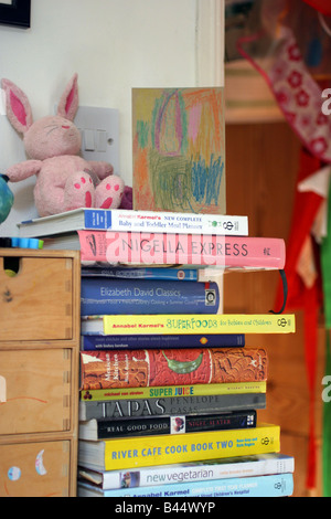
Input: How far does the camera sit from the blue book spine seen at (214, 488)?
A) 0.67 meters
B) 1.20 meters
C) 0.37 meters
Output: B
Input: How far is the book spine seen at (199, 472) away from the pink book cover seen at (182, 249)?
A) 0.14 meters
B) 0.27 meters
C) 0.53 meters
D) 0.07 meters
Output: B
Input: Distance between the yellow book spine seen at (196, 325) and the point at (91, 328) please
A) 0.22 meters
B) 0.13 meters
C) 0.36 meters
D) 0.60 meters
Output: B
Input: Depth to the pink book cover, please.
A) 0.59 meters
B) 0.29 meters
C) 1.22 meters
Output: C
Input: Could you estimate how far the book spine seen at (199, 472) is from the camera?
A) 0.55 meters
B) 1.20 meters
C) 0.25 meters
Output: B
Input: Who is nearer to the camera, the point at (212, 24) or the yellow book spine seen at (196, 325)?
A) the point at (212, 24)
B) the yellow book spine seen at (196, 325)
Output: B
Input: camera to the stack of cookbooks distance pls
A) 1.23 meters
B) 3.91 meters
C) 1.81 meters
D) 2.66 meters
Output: A
